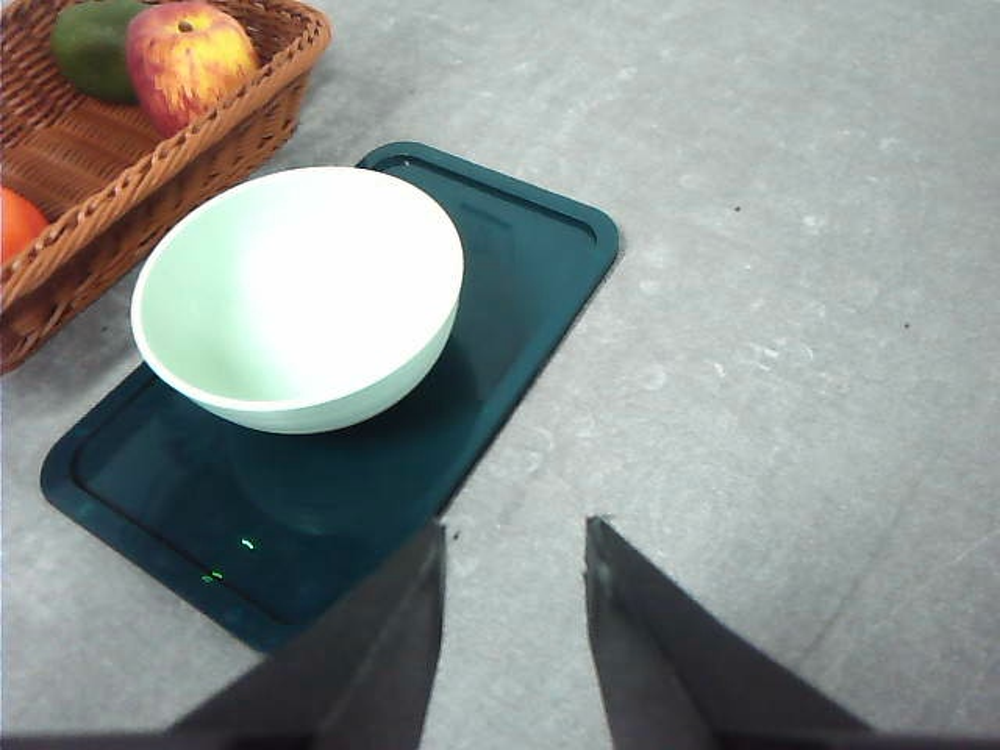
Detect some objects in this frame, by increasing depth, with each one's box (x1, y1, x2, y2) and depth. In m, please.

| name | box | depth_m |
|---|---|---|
| dark green tray | [42, 144, 617, 650] | 0.290 |
| brown wicker basket | [0, 0, 331, 372] | 0.329 |
| orange fruit | [0, 188, 48, 264] | 0.332 |
| light green bowl | [131, 167, 464, 433] | 0.341 |
| red yellow apple | [127, 0, 259, 136] | 0.371 |
| green avocado | [50, 0, 148, 103] | 0.409 |

